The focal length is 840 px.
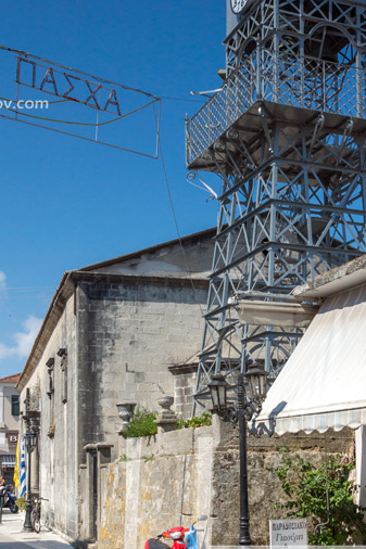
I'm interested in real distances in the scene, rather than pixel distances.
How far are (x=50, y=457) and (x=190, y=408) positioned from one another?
29.2 ft

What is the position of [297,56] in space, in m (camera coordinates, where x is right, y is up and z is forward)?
(2.85, 5.44, 20.83)

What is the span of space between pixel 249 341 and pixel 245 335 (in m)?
0.63

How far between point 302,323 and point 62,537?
50.6ft

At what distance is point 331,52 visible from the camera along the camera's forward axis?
22640 mm

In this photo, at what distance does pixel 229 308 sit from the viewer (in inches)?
846

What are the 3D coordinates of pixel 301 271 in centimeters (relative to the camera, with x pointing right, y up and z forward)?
(286, 7, 2026)

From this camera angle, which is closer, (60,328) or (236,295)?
(236,295)

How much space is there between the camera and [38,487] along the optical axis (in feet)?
112

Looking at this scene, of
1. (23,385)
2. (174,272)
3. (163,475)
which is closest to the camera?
(163,475)

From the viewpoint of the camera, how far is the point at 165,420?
622 inches

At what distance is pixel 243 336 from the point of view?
1954 centimetres

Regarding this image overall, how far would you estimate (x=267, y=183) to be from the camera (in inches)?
820

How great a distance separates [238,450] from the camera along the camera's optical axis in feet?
37.7

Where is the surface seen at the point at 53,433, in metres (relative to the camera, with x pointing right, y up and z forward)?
(-4.38, -5.40, 29.04)

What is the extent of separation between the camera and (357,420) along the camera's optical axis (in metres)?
8.19

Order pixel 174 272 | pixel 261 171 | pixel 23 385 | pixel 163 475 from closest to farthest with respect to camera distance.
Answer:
pixel 163 475
pixel 261 171
pixel 174 272
pixel 23 385

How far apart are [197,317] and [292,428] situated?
15339mm

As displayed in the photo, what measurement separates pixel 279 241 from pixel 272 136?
2706mm

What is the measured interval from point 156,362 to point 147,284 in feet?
7.40

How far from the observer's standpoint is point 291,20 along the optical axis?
21.2 meters

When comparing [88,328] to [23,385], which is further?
[23,385]

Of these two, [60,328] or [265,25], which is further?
[60,328]
